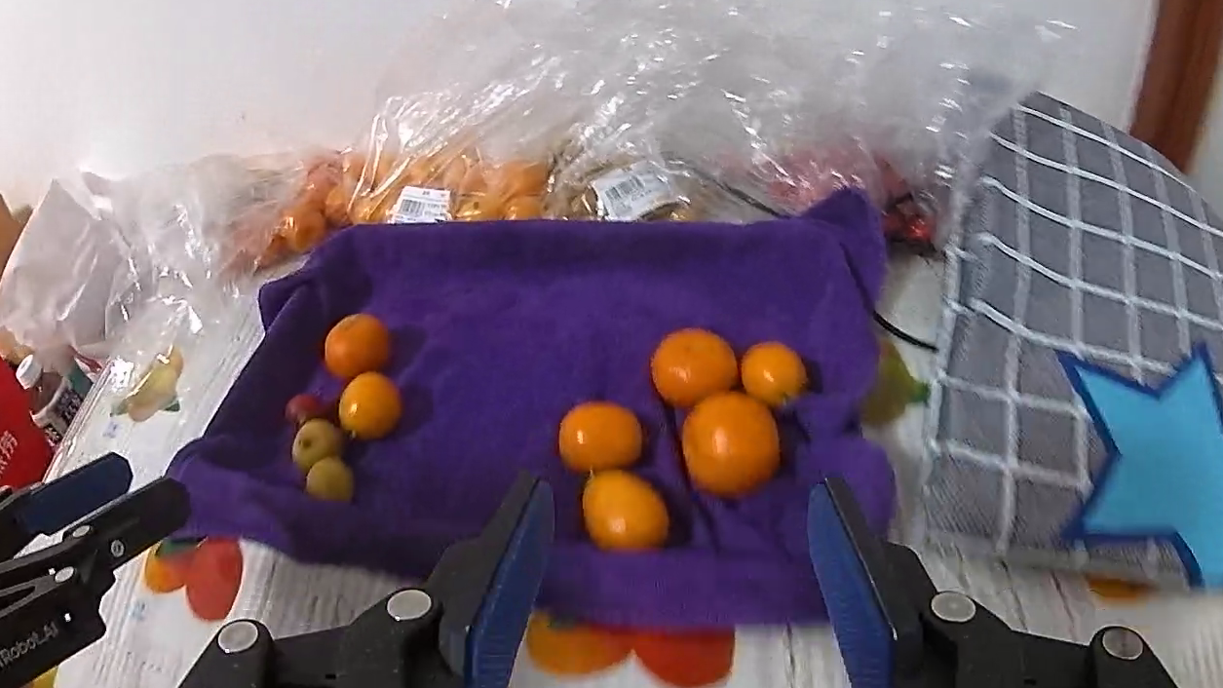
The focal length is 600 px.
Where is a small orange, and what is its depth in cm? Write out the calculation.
Position in the image: (693, 363)
Edge pixels: (652, 382), (731, 348)
Size in the image = √((731 − 652)² + (382 − 348)²) = 86 px
True size ≈ 4.0 cm
Distance = focal length × true size ÷ size in the image = 600 × 4.0 ÷ 86 = 27.9 cm
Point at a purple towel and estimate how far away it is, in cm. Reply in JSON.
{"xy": [514, 323], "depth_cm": 34.2}
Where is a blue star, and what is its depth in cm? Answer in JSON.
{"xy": [1180, 477], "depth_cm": 21.2}
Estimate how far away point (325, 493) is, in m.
0.242
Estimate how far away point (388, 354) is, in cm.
31.6
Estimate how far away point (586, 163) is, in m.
0.390
